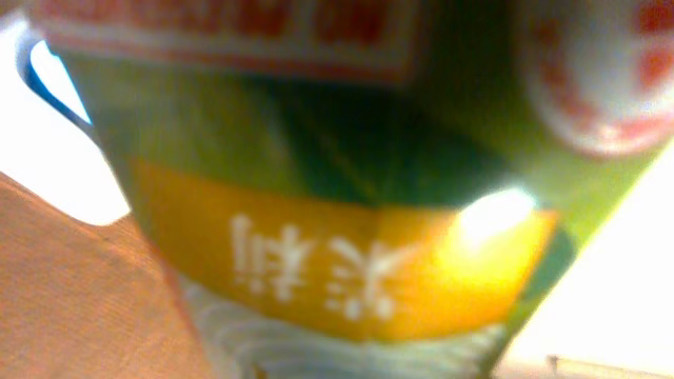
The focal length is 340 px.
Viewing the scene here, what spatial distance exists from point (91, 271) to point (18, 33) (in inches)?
5.51

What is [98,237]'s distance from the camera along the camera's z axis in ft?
0.74

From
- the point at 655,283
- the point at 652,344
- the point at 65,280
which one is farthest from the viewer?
the point at 652,344

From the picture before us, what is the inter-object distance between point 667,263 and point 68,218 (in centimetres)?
44.5

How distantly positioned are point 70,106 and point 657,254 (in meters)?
0.41

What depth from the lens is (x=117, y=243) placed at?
0.23m

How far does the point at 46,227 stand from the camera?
0.21 meters

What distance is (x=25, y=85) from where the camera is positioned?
6.24 inches

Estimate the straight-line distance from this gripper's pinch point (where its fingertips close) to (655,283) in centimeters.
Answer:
35.2

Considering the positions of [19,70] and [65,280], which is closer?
[19,70]

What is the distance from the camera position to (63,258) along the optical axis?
209 mm

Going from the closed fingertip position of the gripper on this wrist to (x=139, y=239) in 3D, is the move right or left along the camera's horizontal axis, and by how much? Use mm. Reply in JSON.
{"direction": "left", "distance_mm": 138}

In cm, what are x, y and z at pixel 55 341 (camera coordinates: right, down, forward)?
(-16.4, 9.1, 20.0)

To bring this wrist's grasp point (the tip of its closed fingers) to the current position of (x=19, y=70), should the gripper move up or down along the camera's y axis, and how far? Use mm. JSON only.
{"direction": "up", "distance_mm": 90}

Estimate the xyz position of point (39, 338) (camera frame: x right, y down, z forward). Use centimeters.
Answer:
(-16.9, 8.6, 19.5)

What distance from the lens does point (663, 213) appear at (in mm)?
239

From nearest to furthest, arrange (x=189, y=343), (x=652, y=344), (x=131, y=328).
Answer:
(x=131, y=328) → (x=189, y=343) → (x=652, y=344)

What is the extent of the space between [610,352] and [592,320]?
82 mm

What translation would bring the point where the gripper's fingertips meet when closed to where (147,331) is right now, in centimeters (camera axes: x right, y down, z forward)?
(-13.0, 6.5, 14.2)

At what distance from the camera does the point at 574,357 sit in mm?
454

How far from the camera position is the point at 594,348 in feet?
1.38

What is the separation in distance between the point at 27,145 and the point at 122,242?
0.09 m

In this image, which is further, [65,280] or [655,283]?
[655,283]

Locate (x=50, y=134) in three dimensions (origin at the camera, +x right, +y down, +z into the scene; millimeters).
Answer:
(-139, -26, 165)

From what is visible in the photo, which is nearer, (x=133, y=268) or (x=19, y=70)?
(x=19, y=70)

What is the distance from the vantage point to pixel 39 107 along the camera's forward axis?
0.16m
